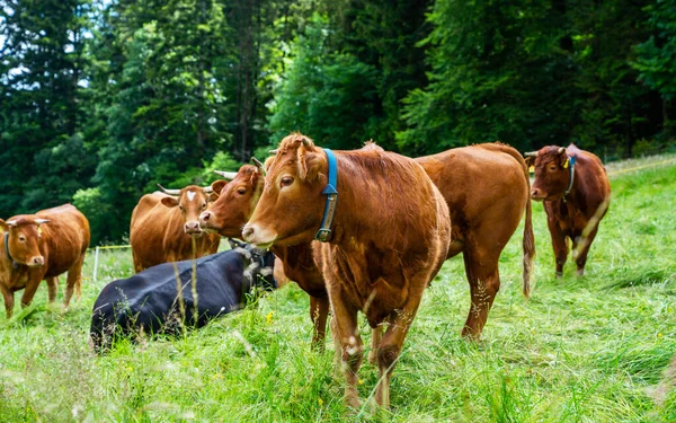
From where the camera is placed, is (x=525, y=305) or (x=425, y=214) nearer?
(x=425, y=214)

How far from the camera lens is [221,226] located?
5777mm

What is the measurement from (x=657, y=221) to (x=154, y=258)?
8.33 metres

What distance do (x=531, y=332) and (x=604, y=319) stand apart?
30.7 inches

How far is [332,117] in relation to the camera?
30797mm

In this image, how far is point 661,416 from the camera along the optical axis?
2791 mm

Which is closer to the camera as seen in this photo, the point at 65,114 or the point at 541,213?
the point at 541,213

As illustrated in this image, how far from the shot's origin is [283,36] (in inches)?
1544

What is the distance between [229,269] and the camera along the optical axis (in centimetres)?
698

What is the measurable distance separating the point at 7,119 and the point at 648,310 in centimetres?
4290

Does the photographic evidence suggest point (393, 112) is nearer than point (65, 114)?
Yes

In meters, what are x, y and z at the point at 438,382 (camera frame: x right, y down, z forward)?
(0.57, 0.97, 3.53)

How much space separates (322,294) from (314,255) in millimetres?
693

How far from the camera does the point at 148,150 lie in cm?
3575

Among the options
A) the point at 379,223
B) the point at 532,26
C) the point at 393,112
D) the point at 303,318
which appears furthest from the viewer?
the point at 393,112

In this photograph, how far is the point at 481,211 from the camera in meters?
5.19

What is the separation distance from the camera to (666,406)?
9.46 feet

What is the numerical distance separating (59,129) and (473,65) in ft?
99.3

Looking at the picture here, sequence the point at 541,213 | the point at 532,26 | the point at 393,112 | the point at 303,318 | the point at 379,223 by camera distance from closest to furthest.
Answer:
the point at 379,223 < the point at 303,318 < the point at 541,213 < the point at 532,26 < the point at 393,112

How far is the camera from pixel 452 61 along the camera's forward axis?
2353cm

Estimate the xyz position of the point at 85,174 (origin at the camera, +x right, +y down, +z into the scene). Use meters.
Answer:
(-16.23, -2.39, 40.06)

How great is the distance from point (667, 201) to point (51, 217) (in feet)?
37.8

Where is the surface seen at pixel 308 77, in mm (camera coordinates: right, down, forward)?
(-1513, -6795, 31641)
